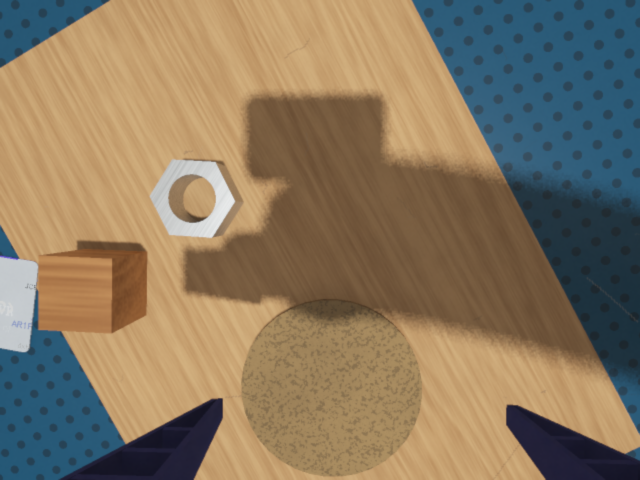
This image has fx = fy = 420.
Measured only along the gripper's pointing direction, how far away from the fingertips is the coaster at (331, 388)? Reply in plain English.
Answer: The along-axis distance from the fingertips to the coaster at (331, 388) works out to 4.0in.
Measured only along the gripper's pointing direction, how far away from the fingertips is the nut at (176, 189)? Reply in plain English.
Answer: The along-axis distance from the fingertips to the nut at (176, 189) works out to 3.6in.
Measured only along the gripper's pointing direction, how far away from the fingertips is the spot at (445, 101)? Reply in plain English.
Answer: The along-axis distance from the fingertips to the spot at (445, 101) works out to 4.0in.
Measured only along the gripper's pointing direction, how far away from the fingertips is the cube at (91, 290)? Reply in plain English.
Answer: The along-axis distance from the fingertips to the cube at (91, 290) works out to 2.7in.
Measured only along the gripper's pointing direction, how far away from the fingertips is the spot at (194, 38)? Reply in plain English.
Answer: The along-axis distance from the fingertips to the spot at (194, 38) works out to 4.0in.
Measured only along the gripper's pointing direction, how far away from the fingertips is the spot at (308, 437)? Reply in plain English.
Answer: The along-axis distance from the fingertips to the spot at (308, 437) works out to 4.0in.
